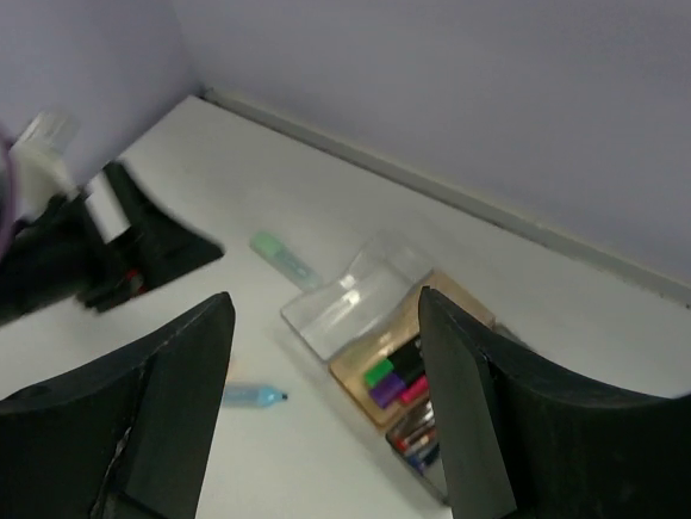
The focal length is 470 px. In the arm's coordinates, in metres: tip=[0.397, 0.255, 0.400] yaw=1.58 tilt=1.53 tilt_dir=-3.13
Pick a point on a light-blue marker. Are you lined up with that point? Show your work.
Light-blue marker: at (237, 394)
Where the gripper would land if lowered straight down: (380, 500)
Gap right in the image ≈ -0.147 m
Gap up in the image ≈ 0.103 m
Image right, in the arm's axes = (cos(yaw), sin(yaw)) = (cos(1.58), sin(1.58)) = (-0.009, 1.000)
Image up, in the arm's axes = (-sin(yaw), cos(yaw)) = (-1.000, -0.009)
Move = gap right · image right + gap up · image up = -0.147 · (-0.009, 1.000) + 0.103 · (-1.000, -0.009) = (-0.102, -0.148) m
New position = tip + move = (0.397, 0.255) + (-0.102, -0.148) = (0.295, 0.107) m
Length of the move = √((-0.102)² + (-0.148)²) = 0.180 m
Lined up (within 0.02 m)? 0.180 ≥ 0.02, so no
